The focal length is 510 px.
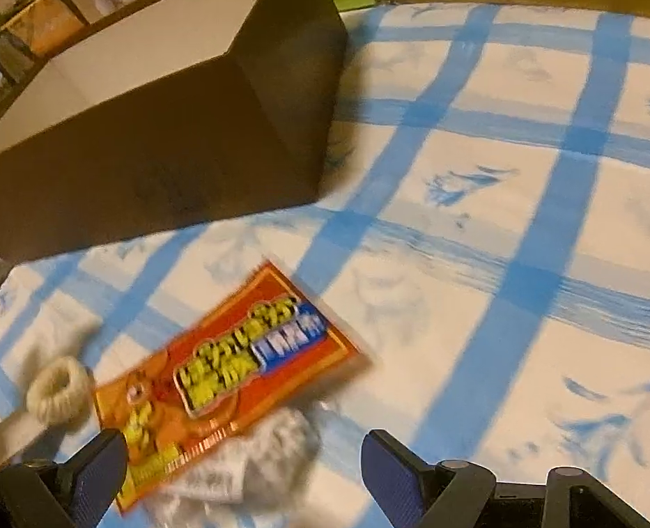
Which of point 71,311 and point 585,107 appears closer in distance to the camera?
point 585,107

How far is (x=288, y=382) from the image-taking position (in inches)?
9.39

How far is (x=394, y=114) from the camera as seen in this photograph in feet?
1.20

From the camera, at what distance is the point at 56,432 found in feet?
0.95

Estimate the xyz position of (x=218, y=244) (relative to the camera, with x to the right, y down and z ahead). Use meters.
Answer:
(-0.072, -0.013, 0.350)

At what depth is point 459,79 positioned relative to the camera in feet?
1.20

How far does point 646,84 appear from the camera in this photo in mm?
294

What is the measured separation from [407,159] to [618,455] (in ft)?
0.72

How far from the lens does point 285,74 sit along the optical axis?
0.32m

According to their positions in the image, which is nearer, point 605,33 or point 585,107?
point 585,107

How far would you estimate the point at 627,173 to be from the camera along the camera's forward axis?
259 millimetres

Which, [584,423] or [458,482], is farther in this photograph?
[584,423]

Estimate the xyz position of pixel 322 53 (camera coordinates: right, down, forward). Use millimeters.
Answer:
(3, -169, 396)

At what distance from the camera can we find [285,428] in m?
0.22

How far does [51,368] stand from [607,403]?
322mm

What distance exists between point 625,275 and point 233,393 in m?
0.20

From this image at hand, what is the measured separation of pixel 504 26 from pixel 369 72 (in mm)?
123

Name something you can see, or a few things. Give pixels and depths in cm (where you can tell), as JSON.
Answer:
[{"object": "cream fuzzy ring", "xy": [60, 390]}, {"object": "orange snack packet", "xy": [238, 369], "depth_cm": 25.5}]
